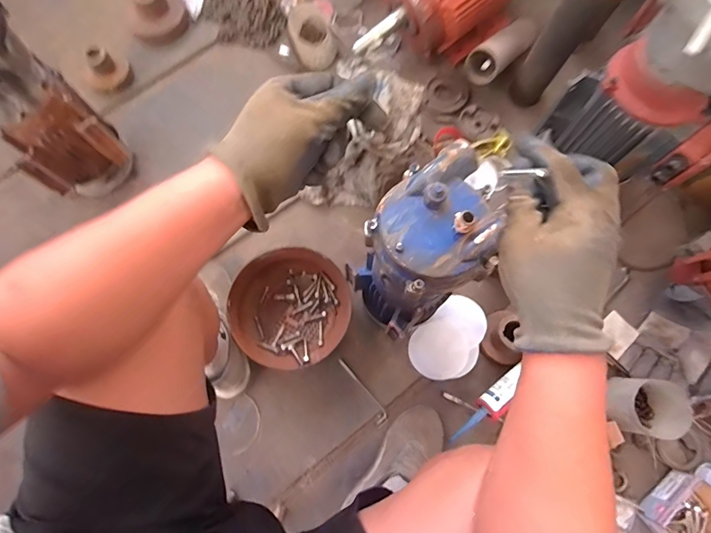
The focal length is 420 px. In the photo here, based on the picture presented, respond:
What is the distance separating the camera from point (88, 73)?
42.49 inches

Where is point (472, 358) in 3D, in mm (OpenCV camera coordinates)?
(262, 206, 953)

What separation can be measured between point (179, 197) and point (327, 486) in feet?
2.518

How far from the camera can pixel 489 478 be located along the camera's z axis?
1.169 ft

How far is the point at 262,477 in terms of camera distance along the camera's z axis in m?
0.913

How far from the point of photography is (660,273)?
105.5 centimetres

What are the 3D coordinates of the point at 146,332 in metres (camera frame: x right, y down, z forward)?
(-0.196, 0.062, 0.398)

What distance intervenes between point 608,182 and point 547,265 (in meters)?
0.091

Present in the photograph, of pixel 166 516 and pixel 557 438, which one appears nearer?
pixel 557 438

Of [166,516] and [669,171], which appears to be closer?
[166,516]

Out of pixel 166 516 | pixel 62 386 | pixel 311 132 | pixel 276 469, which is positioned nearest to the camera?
pixel 311 132

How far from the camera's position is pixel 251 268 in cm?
92.6

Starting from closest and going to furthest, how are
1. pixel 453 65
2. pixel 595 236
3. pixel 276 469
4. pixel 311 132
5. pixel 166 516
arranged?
pixel 595 236 → pixel 311 132 → pixel 166 516 → pixel 276 469 → pixel 453 65

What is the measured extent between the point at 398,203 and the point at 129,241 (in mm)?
332

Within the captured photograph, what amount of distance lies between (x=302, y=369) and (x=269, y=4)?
0.982 metres

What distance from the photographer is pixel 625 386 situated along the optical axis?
87.6 cm

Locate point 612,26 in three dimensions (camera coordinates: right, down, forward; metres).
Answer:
(0.697, -0.651, 1.151)

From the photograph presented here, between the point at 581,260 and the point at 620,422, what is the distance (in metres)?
0.831

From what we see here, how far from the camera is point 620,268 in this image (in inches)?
40.29

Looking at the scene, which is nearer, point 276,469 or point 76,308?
point 76,308

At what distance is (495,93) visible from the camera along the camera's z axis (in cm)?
118.0

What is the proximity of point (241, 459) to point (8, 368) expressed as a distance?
2.178ft

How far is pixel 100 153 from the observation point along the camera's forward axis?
90.7 centimetres
